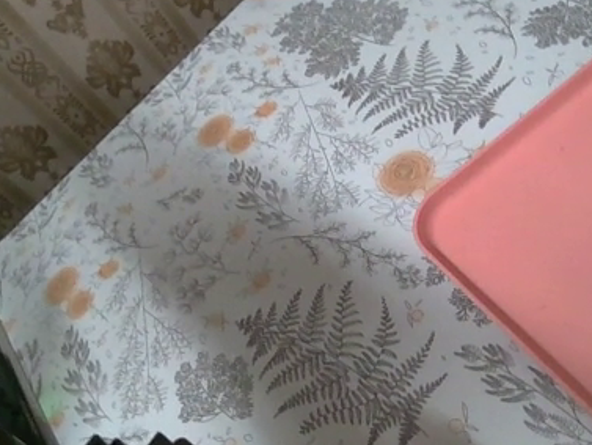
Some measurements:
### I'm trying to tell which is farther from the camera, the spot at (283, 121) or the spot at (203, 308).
The spot at (283, 121).

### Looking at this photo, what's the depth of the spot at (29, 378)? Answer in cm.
50.8cm, roughly.

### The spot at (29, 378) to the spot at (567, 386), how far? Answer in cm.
Around 41.9cm.

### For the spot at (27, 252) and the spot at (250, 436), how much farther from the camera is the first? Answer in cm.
The spot at (27, 252) is 24.1cm farther back.

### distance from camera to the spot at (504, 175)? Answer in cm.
About 40.2cm.

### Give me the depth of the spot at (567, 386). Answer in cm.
Estimated at 30.3cm.

